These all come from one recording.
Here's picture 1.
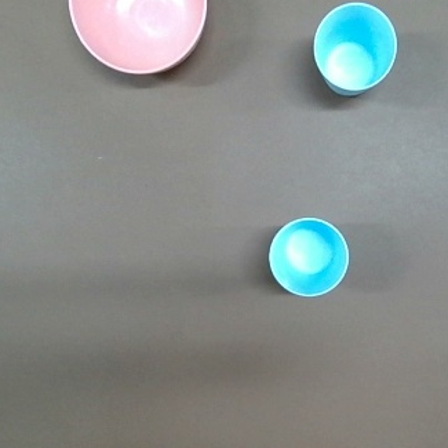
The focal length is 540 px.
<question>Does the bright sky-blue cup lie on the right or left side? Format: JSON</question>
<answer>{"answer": "right"}</answer>
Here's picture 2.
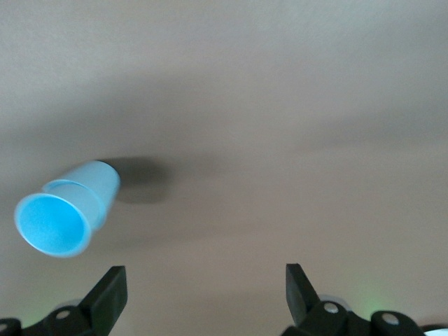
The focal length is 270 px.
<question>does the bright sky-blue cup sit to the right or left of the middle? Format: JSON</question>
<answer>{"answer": "left"}</answer>
